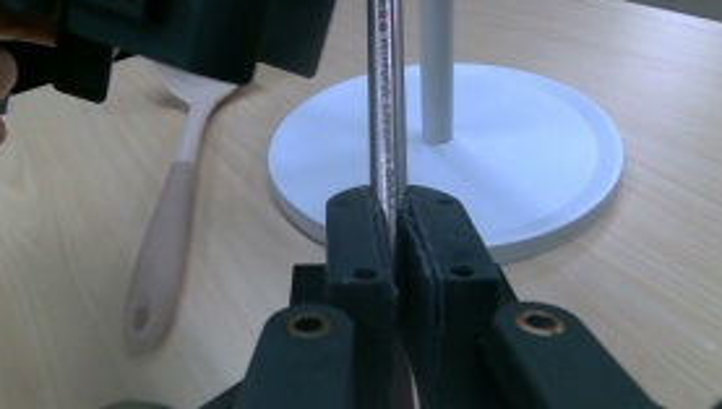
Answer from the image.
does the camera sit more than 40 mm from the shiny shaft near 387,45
yes
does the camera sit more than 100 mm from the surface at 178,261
yes
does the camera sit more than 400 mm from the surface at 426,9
no
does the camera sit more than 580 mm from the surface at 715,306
no
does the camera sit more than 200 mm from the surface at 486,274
no
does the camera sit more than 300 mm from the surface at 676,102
yes
